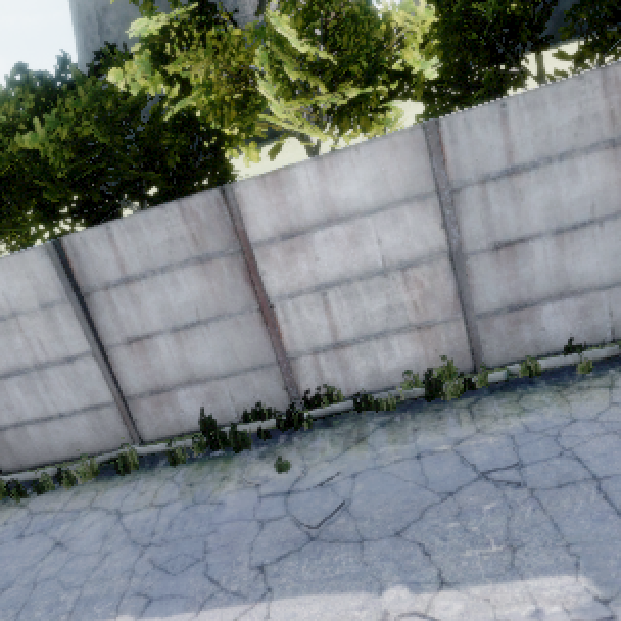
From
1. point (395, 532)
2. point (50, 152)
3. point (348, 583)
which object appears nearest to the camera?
point (348, 583)

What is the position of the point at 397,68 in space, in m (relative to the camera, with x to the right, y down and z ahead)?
(1.46, -4.17, 12.15)

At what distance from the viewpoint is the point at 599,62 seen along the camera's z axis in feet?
42.6

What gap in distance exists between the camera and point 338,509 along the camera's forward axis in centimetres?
778

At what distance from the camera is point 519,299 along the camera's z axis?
979 centimetres

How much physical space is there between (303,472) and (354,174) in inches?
166

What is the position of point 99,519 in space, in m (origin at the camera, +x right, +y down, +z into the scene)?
(-3.12, 3.10, 9.10)

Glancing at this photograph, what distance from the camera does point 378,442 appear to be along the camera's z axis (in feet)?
29.8

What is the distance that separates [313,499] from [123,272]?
466 centimetres

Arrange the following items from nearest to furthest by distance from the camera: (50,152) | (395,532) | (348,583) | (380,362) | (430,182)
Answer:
(348,583) < (395,532) < (430,182) < (380,362) < (50,152)

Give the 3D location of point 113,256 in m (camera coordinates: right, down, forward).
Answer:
(-3.10, -0.80, 10.09)

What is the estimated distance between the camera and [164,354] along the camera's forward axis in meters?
10.5

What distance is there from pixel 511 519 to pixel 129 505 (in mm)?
5384

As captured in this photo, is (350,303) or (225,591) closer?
(225,591)

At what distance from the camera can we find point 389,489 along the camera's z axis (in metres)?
7.98

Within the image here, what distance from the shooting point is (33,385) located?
10769mm

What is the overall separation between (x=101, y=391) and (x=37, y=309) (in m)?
1.69

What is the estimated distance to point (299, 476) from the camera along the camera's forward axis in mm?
8772

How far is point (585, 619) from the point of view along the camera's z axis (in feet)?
18.1

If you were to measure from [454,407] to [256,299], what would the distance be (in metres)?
3.35

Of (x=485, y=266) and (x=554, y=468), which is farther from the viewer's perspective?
(x=485, y=266)

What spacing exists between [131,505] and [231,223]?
14.5 ft

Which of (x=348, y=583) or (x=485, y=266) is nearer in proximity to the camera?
(x=348, y=583)
